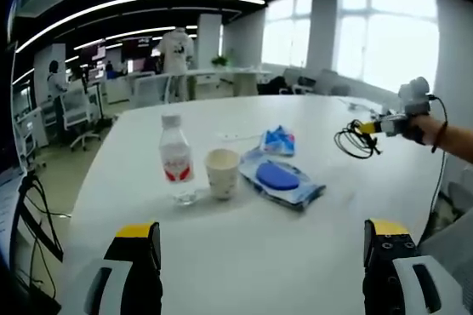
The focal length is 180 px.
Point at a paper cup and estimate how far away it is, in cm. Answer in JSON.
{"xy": [222, 173], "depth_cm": 31.0}
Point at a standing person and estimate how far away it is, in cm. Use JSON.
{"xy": [176, 52], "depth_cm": 213.8}
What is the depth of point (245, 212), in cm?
32.4
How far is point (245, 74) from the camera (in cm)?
331.6
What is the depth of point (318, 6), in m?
2.33
